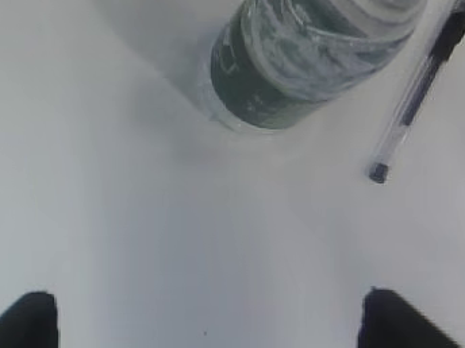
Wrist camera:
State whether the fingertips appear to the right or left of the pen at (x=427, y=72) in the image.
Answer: left
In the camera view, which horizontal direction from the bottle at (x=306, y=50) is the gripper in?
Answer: left
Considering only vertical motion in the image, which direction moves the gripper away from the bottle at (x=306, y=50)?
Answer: down
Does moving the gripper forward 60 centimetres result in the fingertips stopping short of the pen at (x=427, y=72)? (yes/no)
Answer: no
